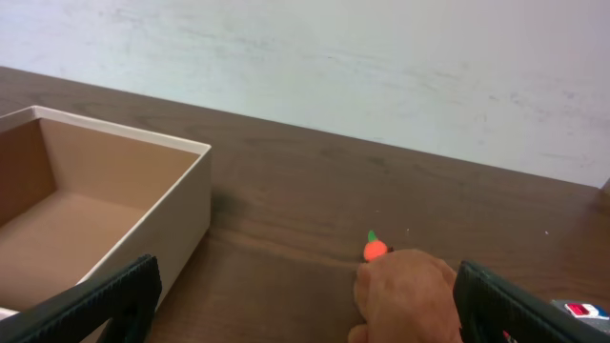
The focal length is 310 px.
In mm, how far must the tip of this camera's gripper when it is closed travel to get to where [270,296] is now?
204

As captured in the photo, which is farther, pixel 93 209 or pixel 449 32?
pixel 449 32

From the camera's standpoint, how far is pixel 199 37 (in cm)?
54.5

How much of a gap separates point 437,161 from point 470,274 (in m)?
0.540

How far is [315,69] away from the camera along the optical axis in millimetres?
547

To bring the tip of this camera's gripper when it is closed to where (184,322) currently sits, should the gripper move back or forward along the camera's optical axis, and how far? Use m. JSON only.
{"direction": "forward", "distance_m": 0.152}

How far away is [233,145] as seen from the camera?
504 mm

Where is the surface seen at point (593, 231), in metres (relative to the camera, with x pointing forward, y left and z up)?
(0.467, -0.444, -0.093)

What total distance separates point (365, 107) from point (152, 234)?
0.456 meters

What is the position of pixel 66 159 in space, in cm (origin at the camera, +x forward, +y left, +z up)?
(31.1, 24.0, 1.1)

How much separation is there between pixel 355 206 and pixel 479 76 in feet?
1.066

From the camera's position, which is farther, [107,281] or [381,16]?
[381,16]

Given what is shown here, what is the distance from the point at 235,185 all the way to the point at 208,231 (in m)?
0.092

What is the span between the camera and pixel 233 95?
1.944 feet

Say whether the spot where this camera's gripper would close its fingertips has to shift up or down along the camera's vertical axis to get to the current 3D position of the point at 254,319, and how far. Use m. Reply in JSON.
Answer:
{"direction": "down", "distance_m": 0.091}

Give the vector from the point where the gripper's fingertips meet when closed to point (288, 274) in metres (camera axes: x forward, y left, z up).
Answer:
(0.210, 0.013, -0.068)

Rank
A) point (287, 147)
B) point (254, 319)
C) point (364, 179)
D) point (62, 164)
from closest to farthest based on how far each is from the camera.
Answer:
1. point (254, 319)
2. point (62, 164)
3. point (364, 179)
4. point (287, 147)

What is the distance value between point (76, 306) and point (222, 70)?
559 mm

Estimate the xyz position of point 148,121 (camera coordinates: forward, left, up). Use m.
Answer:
(0.525, 0.263, 0.083)

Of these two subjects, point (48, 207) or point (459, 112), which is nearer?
point (48, 207)

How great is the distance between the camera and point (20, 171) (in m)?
0.292

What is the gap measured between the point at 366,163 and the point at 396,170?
0.052 meters

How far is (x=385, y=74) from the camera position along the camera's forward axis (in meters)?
0.538

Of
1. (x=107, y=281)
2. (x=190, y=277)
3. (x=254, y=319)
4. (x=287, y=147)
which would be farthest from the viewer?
(x=287, y=147)

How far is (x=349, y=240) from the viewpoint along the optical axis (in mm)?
361

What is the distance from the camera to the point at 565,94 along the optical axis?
0.520 meters

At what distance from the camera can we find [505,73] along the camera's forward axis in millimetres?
514
